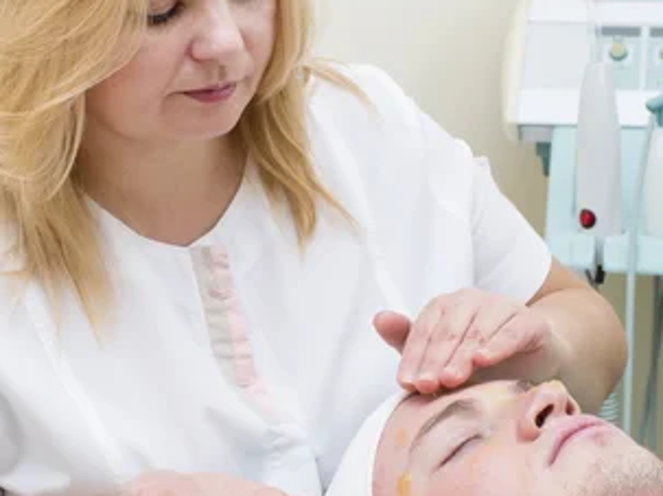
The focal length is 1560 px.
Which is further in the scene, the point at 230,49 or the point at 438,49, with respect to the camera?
the point at 438,49

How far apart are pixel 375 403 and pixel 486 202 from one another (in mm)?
286

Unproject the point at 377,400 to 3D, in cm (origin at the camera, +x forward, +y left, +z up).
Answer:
(161, -5, -16)

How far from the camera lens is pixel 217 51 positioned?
54.1 inches

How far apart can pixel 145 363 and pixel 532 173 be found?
4.26ft

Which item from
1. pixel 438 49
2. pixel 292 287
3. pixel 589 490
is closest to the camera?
pixel 589 490

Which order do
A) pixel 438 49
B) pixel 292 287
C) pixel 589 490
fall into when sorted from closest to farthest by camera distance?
pixel 589 490 < pixel 292 287 < pixel 438 49

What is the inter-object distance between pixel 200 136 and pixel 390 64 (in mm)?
1206

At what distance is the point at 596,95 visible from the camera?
2.01 meters

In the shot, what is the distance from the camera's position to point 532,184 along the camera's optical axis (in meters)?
2.66

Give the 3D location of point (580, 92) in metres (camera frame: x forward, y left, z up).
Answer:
(2.07, -0.33, 0.21)

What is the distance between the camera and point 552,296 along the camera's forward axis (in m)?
1.74

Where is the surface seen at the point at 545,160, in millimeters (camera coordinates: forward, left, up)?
(2436, -334, 137)

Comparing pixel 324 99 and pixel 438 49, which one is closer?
pixel 324 99

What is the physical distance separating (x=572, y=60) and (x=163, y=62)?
997 mm

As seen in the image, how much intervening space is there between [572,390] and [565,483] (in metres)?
0.28

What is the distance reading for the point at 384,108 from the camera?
174 centimetres

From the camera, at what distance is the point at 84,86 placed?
1361 millimetres

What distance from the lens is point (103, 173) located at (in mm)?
1535

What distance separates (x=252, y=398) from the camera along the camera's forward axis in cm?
153

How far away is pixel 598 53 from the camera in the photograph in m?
2.24

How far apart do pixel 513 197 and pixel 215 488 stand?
1481 millimetres

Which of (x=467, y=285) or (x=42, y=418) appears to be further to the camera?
(x=467, y=285)
